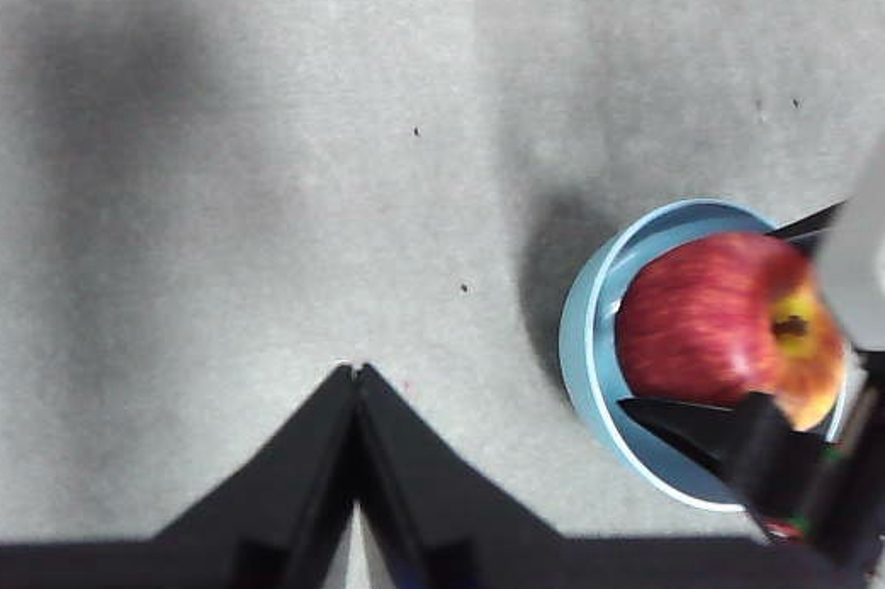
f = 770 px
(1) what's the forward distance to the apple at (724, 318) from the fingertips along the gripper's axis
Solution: 14.6 cm
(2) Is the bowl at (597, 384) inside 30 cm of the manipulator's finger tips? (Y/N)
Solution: Y
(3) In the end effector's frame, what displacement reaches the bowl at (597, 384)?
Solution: right: 9.2 cm, down: 8.7 cm, forward: 15.2 cm
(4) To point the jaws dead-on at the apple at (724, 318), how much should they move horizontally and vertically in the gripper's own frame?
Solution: right: 13.2 cm, down: 5.5 cm
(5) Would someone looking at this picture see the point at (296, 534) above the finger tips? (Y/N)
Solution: N
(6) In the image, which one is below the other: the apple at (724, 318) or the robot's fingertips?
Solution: the robot's fingertips
